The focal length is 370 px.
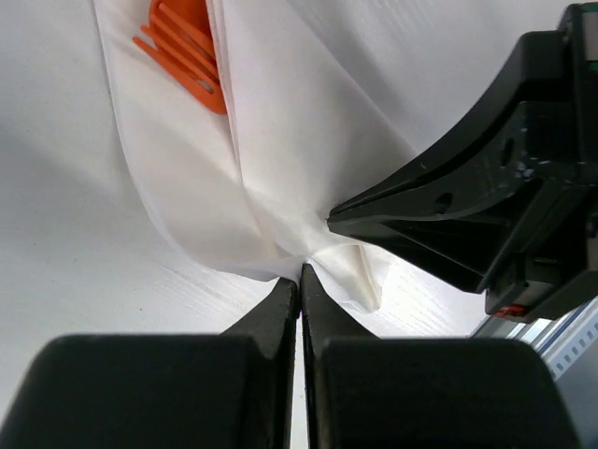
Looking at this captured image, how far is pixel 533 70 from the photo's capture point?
9.9 centimetres

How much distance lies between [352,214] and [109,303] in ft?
0.424

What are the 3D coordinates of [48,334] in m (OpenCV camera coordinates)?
(-0.124, 0.052, 0.176)

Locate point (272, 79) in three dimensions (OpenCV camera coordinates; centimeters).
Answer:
(-1.4, -6.9, 17.0)

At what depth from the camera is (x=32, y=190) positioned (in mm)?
151

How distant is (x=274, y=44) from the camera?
164 millimetres

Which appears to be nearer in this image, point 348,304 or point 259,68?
point 259,68

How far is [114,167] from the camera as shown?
15.9 centimetres

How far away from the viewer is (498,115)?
112mm

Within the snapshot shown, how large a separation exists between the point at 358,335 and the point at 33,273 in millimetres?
158

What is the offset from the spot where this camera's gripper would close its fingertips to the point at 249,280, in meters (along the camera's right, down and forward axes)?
(-0.027, 0.012, 0.055)

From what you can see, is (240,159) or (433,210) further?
(240,159)

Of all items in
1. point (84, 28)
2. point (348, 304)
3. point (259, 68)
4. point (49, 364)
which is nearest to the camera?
point (49, 364)

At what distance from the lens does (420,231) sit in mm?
163

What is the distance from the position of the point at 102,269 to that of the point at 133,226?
2.6 cm

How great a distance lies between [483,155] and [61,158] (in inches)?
6.35

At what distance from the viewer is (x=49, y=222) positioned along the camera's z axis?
0.517 ft

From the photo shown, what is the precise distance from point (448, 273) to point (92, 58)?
17.7cm

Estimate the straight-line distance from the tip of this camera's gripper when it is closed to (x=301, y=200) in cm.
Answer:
5.8

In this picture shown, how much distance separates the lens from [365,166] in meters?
0.203

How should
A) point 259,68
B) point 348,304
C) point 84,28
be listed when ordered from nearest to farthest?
1. point 84,28
2. point 259,68
3. point 348,304

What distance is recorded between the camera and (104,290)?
178 millimetres

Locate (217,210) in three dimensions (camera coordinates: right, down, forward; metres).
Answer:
(-0.043, -0.009, 0.184)

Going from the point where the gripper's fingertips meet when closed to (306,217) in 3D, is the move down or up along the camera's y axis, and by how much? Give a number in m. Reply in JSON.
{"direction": "up", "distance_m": 0.023}

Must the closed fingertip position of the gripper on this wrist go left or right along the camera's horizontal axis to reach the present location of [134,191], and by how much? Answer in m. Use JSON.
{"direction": "left", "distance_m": 0.074}

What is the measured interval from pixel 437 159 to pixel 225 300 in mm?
134

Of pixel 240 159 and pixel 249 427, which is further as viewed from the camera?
pixel 240 159
